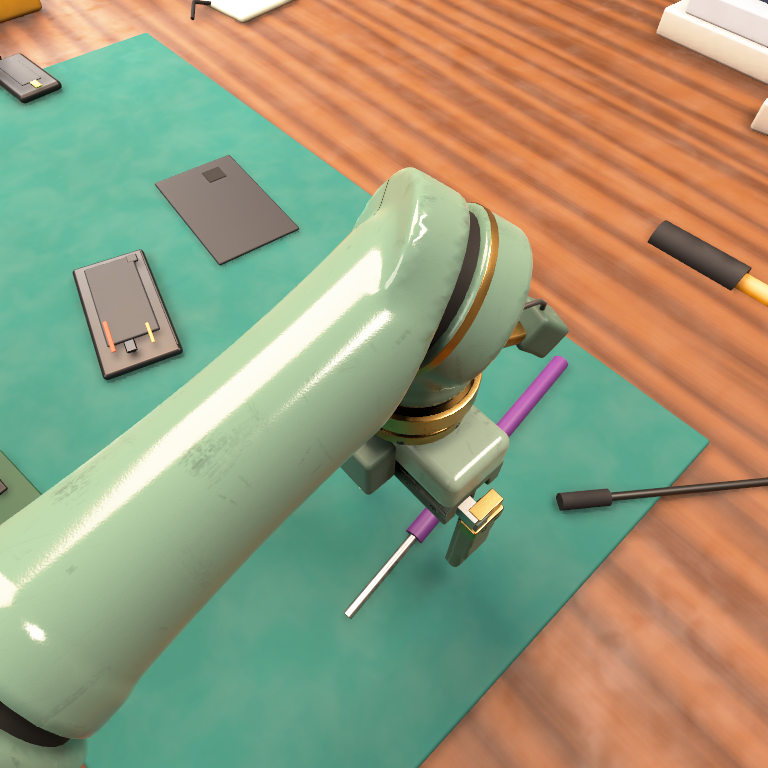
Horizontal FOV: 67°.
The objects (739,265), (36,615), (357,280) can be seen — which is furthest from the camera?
(739,265)

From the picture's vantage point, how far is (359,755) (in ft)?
1.198

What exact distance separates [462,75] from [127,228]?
1.709 feet

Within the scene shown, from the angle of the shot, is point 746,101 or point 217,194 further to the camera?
point 746,101

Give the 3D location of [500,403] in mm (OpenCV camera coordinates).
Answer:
(103, 17, 515)

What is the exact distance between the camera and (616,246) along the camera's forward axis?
64.0 centimetres

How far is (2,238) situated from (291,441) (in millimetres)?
609

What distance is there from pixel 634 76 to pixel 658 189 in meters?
0.261

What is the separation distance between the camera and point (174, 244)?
2.057 ft

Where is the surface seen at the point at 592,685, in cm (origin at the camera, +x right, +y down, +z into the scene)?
(14.1, 20.4, 39.4)

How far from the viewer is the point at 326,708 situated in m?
0.380

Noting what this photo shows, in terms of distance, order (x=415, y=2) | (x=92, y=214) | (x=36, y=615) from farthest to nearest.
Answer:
1. (x=415, y=2)
2. (x=92, y=214)
3. (x=36, y=615)

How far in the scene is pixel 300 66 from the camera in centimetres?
85.2

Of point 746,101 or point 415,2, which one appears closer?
point 746,101

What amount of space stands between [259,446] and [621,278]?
1.745 feet

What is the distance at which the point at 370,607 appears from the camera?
1.364ft

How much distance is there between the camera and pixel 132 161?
27.93 inches

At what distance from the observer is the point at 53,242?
0.627 m

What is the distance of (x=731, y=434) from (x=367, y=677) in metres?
0.366

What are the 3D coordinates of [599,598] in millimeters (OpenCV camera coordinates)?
(158, 157, 427)

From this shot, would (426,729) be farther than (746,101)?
No

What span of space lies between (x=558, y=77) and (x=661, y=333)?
1.564 feet

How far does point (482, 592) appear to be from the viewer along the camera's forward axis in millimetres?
422
